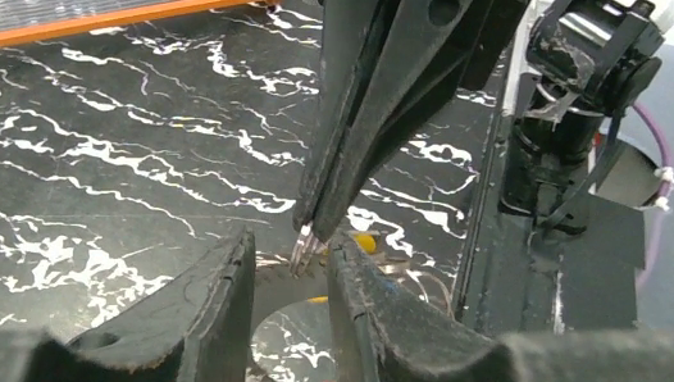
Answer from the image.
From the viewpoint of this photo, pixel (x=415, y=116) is 198 mm away.
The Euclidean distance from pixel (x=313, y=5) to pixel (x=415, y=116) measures 489 mm.
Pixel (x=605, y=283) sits 424 mm from the camera.
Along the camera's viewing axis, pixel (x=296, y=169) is 465 mm out.
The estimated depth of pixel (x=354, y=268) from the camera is 107 mm.
